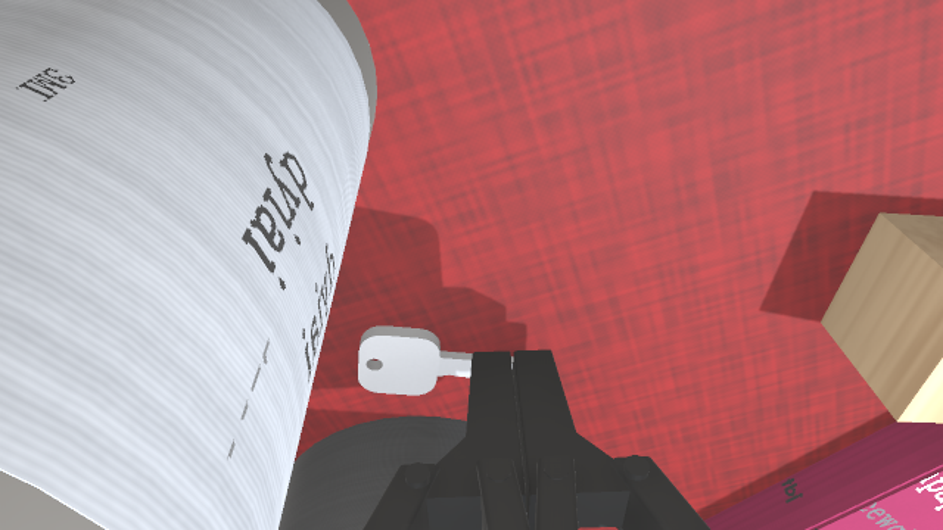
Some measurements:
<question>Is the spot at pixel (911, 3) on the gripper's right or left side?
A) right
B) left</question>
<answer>A</answer>
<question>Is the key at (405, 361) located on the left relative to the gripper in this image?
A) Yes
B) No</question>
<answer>A</answer>
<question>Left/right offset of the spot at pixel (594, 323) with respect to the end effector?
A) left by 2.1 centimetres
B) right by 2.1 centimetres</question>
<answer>B</answer>
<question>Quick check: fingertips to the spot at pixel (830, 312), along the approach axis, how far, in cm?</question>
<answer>0.8 centimetres.</answer>
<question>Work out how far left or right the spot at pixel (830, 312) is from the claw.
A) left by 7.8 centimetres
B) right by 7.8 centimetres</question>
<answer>B</answer>
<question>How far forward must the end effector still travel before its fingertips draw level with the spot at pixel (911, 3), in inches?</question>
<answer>0.4 inches.</answer>
